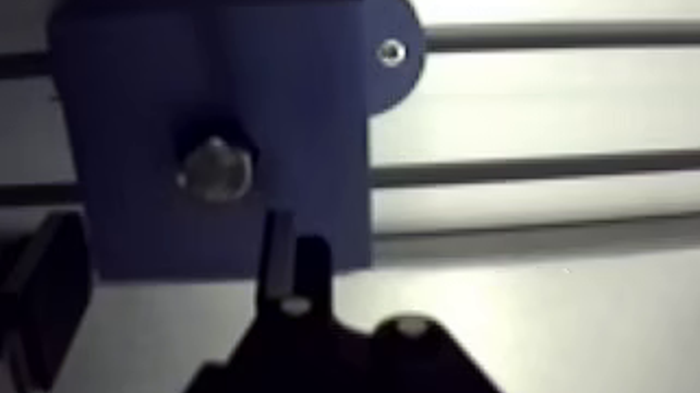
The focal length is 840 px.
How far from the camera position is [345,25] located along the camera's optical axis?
18.7 centimetres

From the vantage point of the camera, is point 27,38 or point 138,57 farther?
point 27,38

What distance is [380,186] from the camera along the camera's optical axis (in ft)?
0.963

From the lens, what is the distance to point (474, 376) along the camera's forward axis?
0.377ft

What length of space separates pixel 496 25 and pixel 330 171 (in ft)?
0.317

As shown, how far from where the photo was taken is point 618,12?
0.856 feet

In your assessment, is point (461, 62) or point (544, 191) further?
point (544, 191)

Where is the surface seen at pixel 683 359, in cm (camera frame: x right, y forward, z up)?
(14.2, 33.1, -7.0)

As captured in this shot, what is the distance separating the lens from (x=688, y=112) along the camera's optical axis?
28.3 cm

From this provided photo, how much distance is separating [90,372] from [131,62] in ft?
0.565

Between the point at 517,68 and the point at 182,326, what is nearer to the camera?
the point at 517,68

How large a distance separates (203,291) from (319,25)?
14.2cm

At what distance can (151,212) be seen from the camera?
0.684ft

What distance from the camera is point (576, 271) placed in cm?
30.3

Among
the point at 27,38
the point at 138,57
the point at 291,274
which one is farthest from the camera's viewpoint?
the point at 27,38

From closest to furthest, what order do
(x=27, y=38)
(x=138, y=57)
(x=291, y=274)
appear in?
(x=291, y=274) → (x=138, y=57) → (x=27, y=38)

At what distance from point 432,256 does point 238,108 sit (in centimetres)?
12.5

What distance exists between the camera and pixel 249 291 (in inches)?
11.82

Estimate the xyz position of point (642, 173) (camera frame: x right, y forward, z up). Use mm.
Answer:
(108, 297, 8)

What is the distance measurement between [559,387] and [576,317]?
0.123 ft

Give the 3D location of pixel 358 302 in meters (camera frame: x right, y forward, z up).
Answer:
(0.003, 0.305, -0.039)

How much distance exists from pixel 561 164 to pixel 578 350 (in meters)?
0.080

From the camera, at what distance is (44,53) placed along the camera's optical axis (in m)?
0.264
